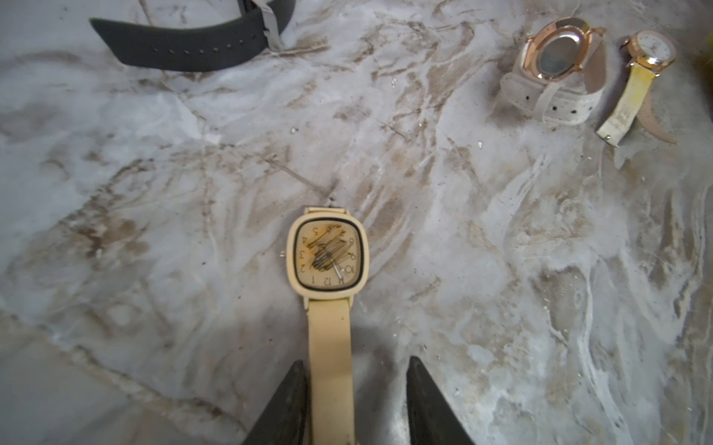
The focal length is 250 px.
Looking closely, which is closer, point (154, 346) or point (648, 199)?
point (154, 346)

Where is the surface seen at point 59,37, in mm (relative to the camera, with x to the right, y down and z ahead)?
(-128, -80, 109)

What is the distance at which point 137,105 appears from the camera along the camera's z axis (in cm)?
10.9

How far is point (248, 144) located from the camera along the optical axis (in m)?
0.115

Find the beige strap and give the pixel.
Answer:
(331,347)

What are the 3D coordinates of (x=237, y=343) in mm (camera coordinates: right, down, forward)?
(-44, 40, 95)

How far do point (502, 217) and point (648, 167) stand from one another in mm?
122

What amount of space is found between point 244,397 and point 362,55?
0.537ft

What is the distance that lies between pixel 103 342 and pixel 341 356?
0.085m

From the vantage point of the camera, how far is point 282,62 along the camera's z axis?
128 millimetres

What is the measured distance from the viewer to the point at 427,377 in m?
0.080

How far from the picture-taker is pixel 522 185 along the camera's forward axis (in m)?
0.140

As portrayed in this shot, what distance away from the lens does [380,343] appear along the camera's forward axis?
105mm

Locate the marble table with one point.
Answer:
(501,269)

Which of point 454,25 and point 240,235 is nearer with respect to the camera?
point 240,235

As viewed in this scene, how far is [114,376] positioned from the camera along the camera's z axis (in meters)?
0.086

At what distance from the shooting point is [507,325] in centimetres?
11.9

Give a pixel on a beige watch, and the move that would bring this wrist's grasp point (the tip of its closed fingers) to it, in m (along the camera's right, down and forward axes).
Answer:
[327,254], offset (-0.010, -0.042, 0.003)

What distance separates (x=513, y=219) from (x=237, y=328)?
14.2cm

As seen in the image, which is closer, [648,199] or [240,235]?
[240,235]
